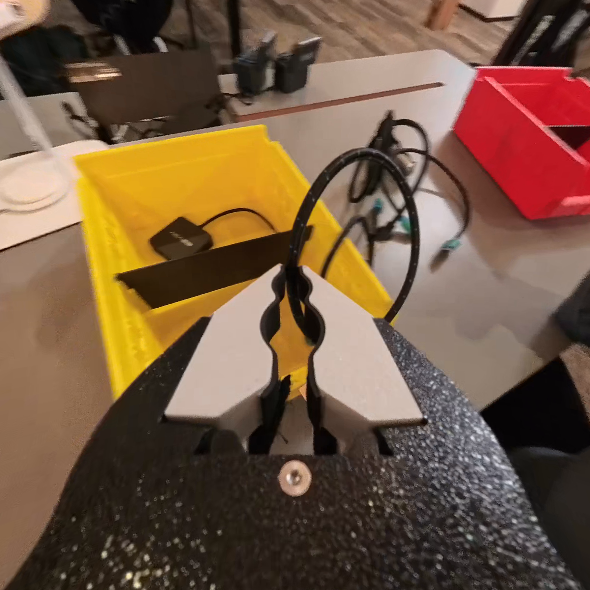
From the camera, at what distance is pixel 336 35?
2.539 m

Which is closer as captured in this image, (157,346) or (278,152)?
(157,346)

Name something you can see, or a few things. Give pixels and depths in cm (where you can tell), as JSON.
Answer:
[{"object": "grey table", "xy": [489, 285], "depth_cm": 37.4}, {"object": "yellow bin", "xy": [181, 176], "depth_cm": 32.4}, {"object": "red bin", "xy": [537, 149], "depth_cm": 40.6}, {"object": "black divider", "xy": [212, 268], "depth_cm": 27.9}, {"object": "black braided HDMI cable", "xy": [415, 237]}, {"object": "small black HDMI switch", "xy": [181, 238], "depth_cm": 33.8}]

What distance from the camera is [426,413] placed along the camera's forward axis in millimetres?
65

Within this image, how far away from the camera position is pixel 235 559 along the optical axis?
0.133 feet

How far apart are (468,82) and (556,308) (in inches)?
25.85

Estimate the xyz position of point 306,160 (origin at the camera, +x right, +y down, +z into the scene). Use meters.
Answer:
(0.019, -0.237, 0.465)

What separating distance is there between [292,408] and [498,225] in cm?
43.8

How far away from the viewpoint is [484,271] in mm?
386

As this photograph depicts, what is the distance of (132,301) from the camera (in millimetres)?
249

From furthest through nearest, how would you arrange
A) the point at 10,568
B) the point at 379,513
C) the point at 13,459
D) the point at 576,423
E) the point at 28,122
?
the point at 576,423 → the point at 28,122 → the point at 13,459 → the point at 10,568 → the point at 379,513

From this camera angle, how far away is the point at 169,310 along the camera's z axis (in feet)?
0.989

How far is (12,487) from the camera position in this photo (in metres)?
0.217

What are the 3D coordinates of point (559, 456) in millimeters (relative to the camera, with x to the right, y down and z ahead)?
(324, 198, 331)

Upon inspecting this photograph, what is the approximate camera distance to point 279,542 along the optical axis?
0.042 metres

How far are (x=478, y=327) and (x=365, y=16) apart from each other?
3992mm

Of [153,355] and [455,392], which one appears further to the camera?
[153,355]

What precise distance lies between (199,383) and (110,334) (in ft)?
0.513
